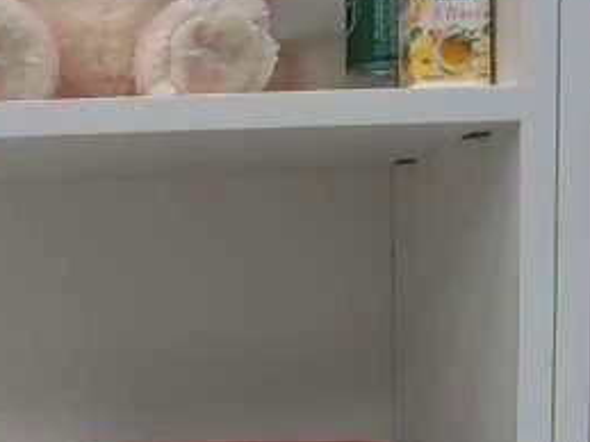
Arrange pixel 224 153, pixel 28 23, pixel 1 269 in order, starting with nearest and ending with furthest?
1. pixel 28 23
2. pixel 224 153
3. pixel 1 269

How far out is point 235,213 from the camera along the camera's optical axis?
2.301ft

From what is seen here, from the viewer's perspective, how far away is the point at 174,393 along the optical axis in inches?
27.06

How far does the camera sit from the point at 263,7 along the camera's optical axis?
1.611ft

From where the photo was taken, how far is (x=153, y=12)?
55.0 centimetres

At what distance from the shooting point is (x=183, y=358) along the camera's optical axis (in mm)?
690

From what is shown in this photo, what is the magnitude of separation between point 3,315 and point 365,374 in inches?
11.37

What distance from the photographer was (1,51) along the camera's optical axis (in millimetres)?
463

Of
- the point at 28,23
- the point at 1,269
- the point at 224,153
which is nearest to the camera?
the point at 28,23

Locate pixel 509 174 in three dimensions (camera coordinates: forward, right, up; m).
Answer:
(0.501, 0.110, 0.022)

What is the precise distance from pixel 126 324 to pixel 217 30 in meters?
0.28

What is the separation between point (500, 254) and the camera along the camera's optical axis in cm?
50.9

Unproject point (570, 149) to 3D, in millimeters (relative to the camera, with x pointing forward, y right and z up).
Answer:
(490, 137, 34)

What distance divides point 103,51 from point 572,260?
286 millimetres

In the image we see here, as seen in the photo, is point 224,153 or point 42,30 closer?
point 42,30

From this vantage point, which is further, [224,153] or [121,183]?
[121,183]

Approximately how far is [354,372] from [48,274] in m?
0.25

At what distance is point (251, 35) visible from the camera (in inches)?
19.17

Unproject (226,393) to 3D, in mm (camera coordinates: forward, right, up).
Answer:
(695, -53, -135)

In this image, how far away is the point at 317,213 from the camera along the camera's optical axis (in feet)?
2.34

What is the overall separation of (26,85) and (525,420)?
12.44 inches

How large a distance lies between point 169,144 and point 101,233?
0.20m

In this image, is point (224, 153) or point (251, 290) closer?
point (224, 153)
